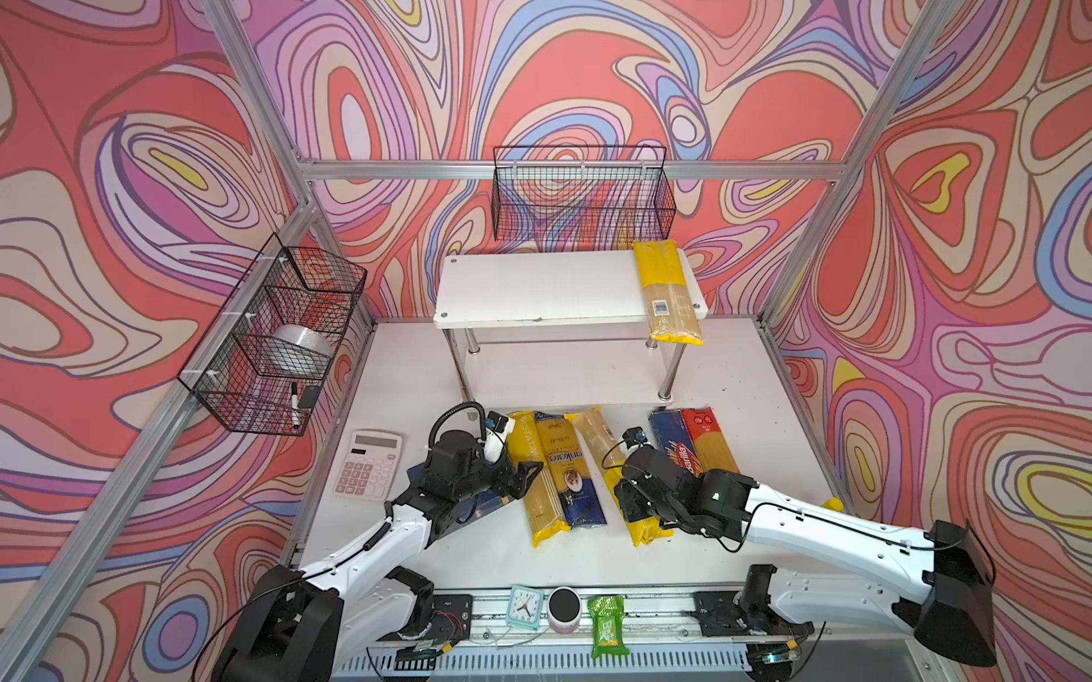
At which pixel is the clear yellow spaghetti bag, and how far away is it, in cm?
(671, 311), 72.7 cm
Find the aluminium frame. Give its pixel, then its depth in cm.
(320, 170), 90.6 cm
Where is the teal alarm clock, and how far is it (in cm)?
(524, 605), 74.2 cm
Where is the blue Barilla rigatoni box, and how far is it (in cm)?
(490, 498), 82.1 cm
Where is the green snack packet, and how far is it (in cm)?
(608, 611), 74.4 cm
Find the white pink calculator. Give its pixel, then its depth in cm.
(368, 473), 90.4 cm
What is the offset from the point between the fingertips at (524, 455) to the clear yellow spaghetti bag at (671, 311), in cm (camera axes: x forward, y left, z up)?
-12.0, -26.4, 27.9
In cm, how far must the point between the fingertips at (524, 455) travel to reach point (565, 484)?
11.5
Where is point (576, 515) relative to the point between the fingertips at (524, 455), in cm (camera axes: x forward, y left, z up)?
-0.1, -10.7, -12.2
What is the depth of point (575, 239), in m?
1.09
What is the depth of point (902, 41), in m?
0.76
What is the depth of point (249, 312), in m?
0.72
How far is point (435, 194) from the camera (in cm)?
98.3
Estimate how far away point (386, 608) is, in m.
0.58
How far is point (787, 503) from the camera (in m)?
0.51
